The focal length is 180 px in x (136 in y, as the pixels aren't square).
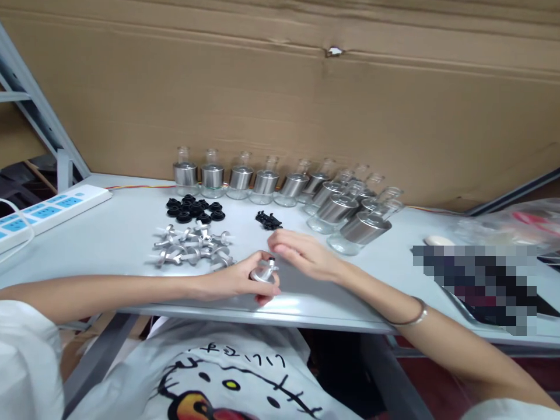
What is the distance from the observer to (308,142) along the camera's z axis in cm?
44.9

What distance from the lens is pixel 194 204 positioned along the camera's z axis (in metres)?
0.355

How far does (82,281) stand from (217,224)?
23.3 cm

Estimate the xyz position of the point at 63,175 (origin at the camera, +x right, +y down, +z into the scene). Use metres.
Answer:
(-0.535, -0.114, 0.346)

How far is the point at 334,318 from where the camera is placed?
0.282m

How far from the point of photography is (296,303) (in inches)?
10.97

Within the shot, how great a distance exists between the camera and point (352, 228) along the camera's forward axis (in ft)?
1.192

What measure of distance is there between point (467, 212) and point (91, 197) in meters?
1.013

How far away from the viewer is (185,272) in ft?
0.884

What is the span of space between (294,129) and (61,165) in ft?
1.882

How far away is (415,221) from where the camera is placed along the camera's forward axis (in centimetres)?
56.7

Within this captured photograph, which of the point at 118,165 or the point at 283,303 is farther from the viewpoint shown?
the point at 118,165

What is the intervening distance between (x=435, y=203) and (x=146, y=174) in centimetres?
85.0

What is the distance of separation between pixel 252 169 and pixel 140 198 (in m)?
0.280

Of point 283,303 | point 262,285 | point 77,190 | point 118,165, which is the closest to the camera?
point 262,285

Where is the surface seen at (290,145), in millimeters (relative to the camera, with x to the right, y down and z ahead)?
(21, -200, 447)

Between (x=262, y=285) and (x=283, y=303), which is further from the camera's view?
(x=283, y=303)

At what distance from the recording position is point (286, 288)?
284 millimetres

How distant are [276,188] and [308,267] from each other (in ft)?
0.962

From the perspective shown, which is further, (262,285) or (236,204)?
(236,204)

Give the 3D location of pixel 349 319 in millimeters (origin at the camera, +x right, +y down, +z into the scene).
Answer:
(92, 201, 287)

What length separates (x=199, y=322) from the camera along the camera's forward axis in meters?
0.345

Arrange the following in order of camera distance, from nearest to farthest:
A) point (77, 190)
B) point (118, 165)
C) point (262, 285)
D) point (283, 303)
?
point (262, 285), point (283, 303), point (77, 190), point (118, 165)
